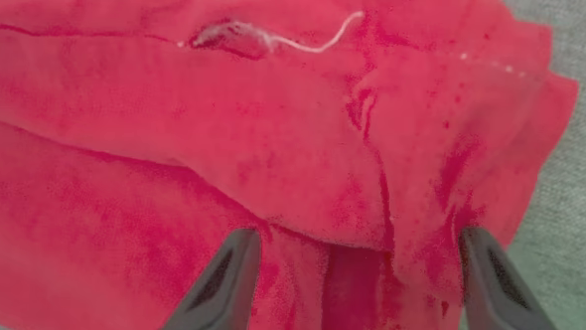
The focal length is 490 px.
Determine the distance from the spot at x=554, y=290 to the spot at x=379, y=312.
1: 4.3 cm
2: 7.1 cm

1: 4.3 cm

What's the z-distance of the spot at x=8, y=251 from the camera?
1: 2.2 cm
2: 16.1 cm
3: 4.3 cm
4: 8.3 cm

2: 16.1 cm

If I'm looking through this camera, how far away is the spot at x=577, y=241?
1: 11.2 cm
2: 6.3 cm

1: 11.2 cm

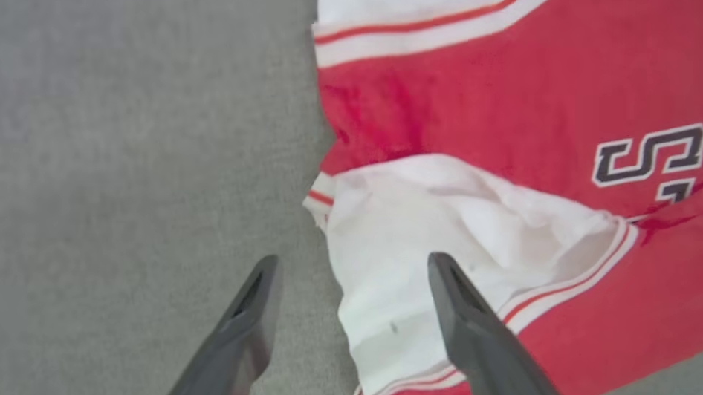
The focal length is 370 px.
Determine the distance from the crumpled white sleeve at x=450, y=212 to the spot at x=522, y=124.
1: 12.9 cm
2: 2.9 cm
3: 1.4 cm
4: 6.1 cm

4: 6.1 cm

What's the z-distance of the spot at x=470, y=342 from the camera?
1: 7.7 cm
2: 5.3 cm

1: 7.7 cm

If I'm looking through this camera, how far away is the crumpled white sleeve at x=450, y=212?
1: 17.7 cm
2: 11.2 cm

1: 17.7 cm

